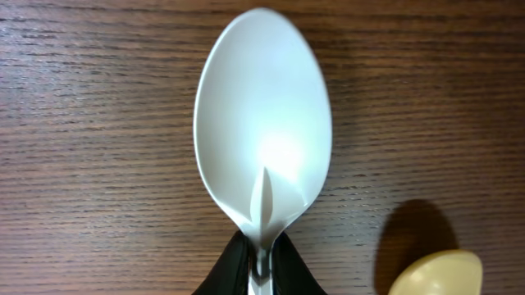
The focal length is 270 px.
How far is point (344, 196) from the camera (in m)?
0.09
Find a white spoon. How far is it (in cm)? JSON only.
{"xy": [263, 118], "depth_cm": 7.8}
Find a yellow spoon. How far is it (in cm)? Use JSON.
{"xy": [445, 274], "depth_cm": 8.6}
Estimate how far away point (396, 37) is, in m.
0.07
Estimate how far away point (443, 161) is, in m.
0.09
